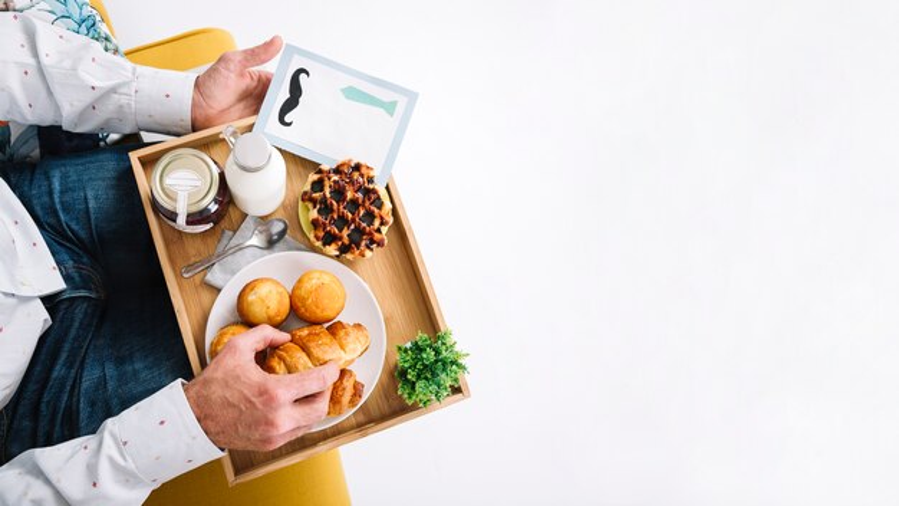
Quick check: the white plate wider than 0.45 m? Answer yes or no.
No.
What's the depth of the metal spoon in this frame, in metres?
0.771 m.
how big is the white card lengthwise
Measure in metres.
0.177 m.
